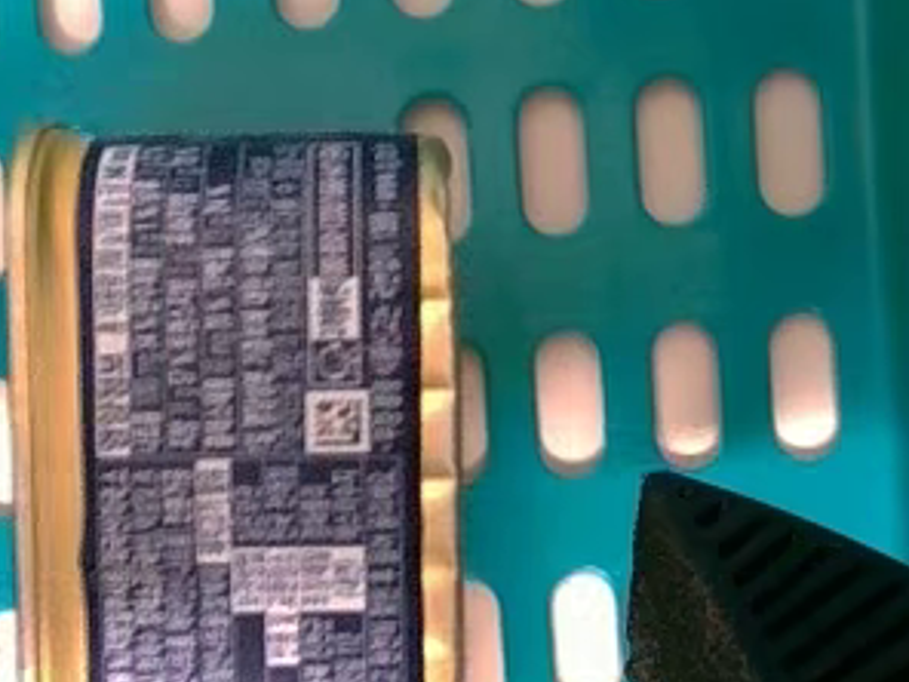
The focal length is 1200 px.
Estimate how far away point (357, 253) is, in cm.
13.7
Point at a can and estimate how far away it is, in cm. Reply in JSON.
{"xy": [262, 523], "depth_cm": 13.7}
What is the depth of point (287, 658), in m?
0.137
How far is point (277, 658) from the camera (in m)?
0.137
